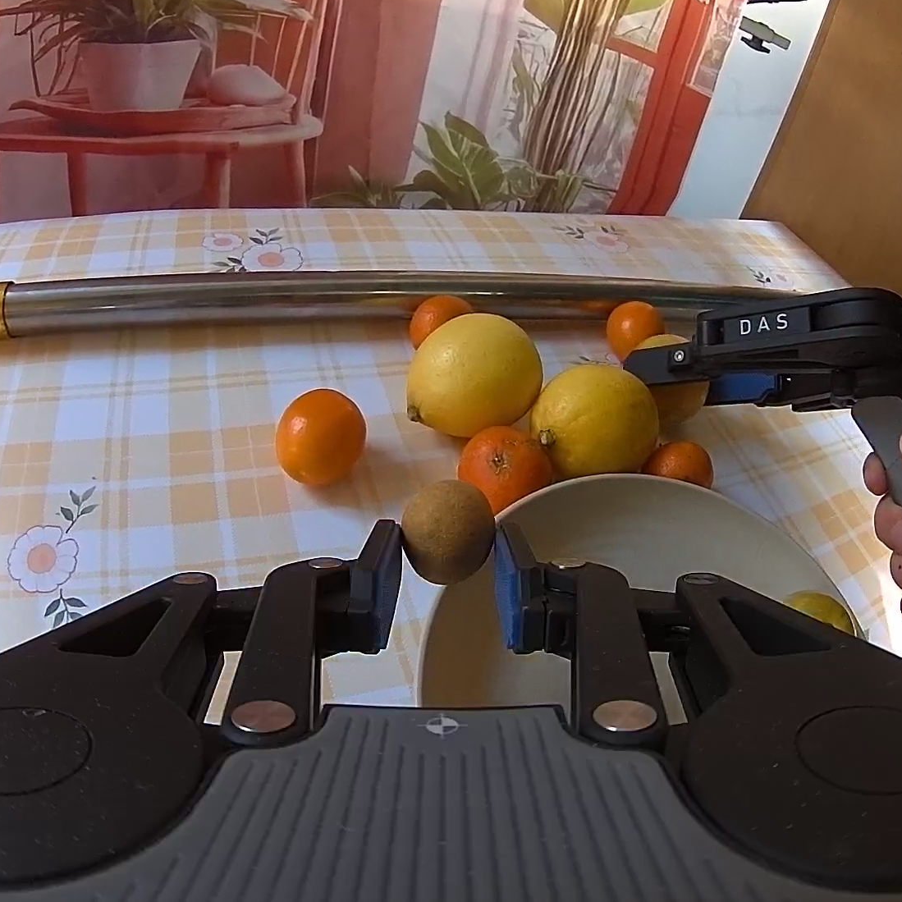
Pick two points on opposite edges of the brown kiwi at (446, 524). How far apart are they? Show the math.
Actual span ≈ 2.6 cm
Endpoints: (432, 483), (465, 580)
Span in the image = sqrt((465 - 432)^2 + (580 - 483)^2) = 102 px
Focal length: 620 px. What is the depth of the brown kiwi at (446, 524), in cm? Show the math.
Distance from the camera = focal length * actual span / span in the image = 620 * 2.6 / 102 = 15.8 cm
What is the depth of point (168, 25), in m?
0.523
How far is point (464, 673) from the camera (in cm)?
18.9
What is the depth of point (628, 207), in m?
0.805
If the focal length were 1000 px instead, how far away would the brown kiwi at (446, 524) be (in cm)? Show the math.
Distance from the camera = focal length * actual span / span in the image = 1000 * 2.6 / 102 = 25.5 cm
